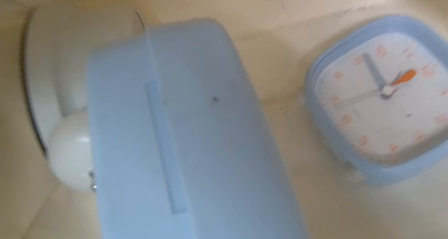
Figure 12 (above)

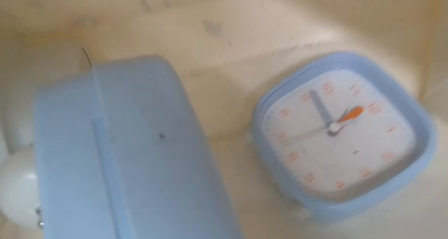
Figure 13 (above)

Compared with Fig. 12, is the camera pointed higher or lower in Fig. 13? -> higher
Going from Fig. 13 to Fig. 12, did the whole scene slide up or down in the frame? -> up
